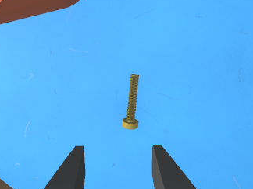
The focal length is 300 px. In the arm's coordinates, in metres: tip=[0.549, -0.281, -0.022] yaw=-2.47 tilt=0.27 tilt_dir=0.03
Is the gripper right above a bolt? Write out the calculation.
Bolt: pixel (131, 104)
Going straight down, the gripper lands at: (141, 107)
Error right in the picture: about -0.005 m
Error up in the picture: about 0.004 m
Picture right, in the arm's axes = (cos(yaw), sin(yaw)) = (cos(-2.47), sin(-2.47)) = (-0.783, -0.622)
Picture up, in the arm's axes = (-sin(yaw), cos(yaw)) = (0.622, -0.783)
Move = error right * picture right + error up * picture up = -0.005 * (-0.783, -0.622) + 0.004 * (0.622, -0.783) = (0.006, 0.000) m
Goal = tip + move = (0.549, -0.281) + (0.006, 0.000) = (0.555, -0.281) m
Distance to move = sqrt(0.006^2 + 0.000^2) = 0.006 m
Lined up (within 0.02 m)? 0.006 < 0.02, so yes
